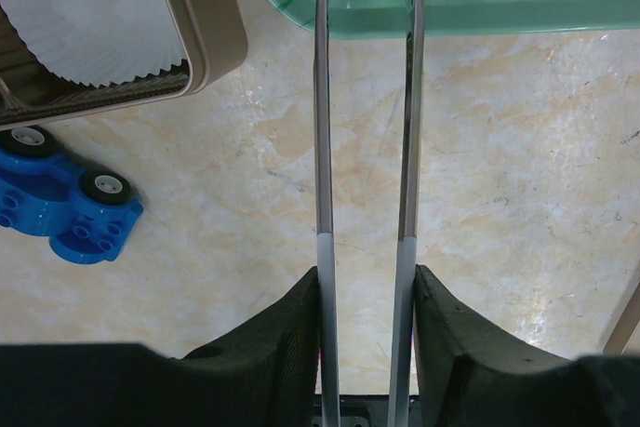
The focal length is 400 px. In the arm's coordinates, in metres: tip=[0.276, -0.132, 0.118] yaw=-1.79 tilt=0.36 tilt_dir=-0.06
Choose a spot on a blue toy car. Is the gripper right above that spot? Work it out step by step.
Blue toy car: at (67, 202)
Going straight down, the gripper lands at: (378, 170)
Error right in the image ≈ -0.181 m
Error up in the image ≈ -0.014 m
Image right, in the arm's axes = (cos(yaw), sin(yaw)) = (cos(-1.79), sin(-1.79)) = (-0.217, -0.976)
Image up, in the arm's axes = (-sin(yaw), cos(yaw)) = (0.976, -0.217)
Move = error right × image right + error up × image up = -0.181 × (-0.217, -0.976) + (-0.014) × (0.976, -0.217) = (0.026, 0.180) m
New position = tip + move = (0.276, -0.132) + (0.026, 0.180) = (0.302, 0.048) m
Distance to move = √(0.026² + 0.180²) = 0.182 m
Lined up (within 0.02 m)? 0.182 ≥ 0.02, so no
